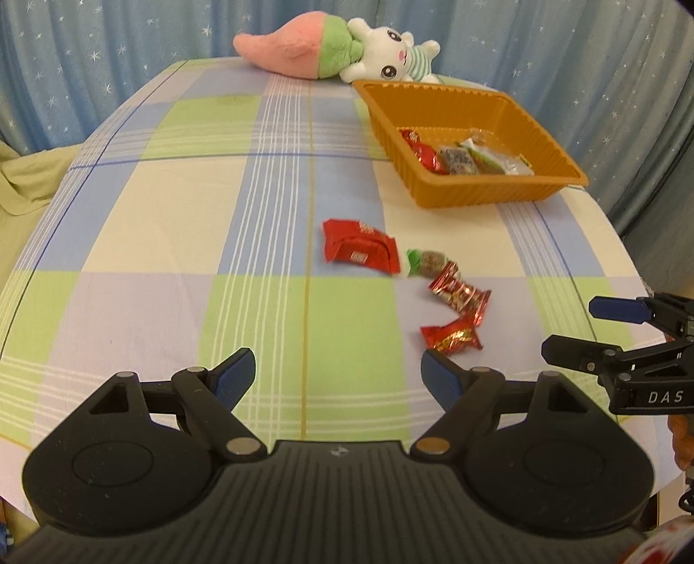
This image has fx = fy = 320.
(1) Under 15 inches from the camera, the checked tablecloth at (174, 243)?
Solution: yes
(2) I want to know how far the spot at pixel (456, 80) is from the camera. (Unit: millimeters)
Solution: about 625 millimeters
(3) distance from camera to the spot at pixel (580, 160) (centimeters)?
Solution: about 94.7 centimeters
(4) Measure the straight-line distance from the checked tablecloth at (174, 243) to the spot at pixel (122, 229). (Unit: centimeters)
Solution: about 7.0 centimeters
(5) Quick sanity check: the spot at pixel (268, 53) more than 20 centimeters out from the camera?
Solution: yes
